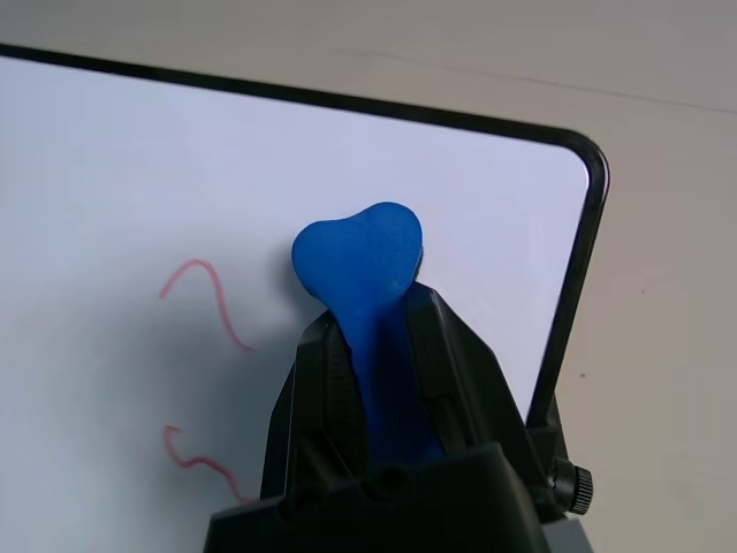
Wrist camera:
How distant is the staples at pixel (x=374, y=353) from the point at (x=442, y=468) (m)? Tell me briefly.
The camera can't see the staples from here.
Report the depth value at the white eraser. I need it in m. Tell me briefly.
I don't see a white eraser.
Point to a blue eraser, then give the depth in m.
(x=358, y=256), 0.127 meters
